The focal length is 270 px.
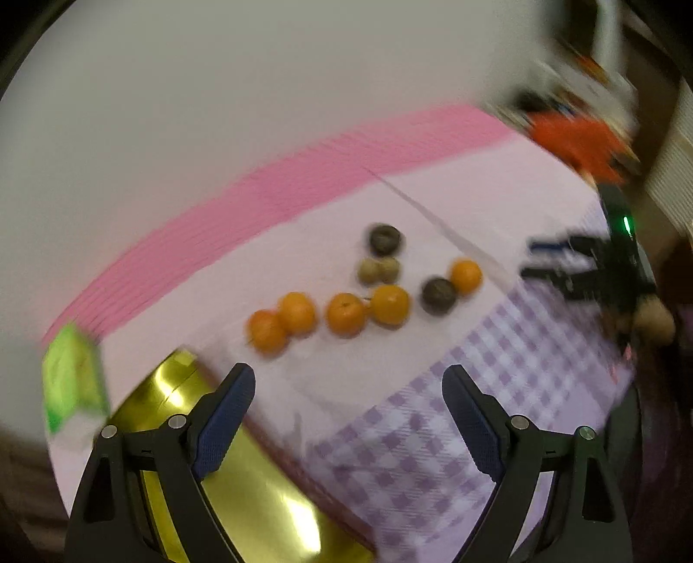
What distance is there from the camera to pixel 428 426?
0.20 m

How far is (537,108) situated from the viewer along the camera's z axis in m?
0.55

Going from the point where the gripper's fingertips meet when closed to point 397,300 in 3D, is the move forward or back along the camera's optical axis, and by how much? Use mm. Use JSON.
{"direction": "forward", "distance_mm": 106}

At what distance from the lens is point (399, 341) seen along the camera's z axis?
0.25 m

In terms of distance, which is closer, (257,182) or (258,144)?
(258,144)

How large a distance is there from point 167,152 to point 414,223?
1.188 ft

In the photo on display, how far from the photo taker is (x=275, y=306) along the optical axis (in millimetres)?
275

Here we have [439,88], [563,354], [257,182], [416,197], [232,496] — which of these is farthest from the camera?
[439,88]

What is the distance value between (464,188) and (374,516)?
439mm

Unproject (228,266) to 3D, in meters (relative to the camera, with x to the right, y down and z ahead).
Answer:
(-0.147, -0.035, 0.306)

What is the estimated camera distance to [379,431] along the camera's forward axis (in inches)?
7.86

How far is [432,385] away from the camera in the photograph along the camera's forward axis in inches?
8.84

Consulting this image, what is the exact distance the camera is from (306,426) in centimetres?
21.1

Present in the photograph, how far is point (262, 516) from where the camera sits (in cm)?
16.5

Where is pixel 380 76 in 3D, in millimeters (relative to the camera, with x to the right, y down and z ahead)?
(62, -406, 372)

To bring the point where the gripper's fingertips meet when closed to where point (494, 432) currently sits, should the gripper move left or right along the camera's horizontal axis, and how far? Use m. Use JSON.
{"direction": "right", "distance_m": 0.045}

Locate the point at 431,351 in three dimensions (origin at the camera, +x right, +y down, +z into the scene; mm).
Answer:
(79, 55, 242)

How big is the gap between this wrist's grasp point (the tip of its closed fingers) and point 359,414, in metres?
0.11

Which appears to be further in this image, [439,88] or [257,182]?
[439,88]

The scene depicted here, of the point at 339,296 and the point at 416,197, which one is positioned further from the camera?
the point at 416,197

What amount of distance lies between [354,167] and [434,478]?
428 mm

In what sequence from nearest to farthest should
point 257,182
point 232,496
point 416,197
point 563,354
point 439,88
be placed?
1. point 232,496
2. point 563,354
3. point 416,197
4. point 257,182
5. point 439,88

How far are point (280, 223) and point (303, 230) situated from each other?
0.04 meters

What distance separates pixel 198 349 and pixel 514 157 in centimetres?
64.8

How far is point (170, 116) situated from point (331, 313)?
34.0cm

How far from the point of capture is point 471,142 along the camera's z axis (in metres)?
0.45

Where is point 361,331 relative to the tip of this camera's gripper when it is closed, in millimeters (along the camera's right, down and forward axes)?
(14, 1, 126)
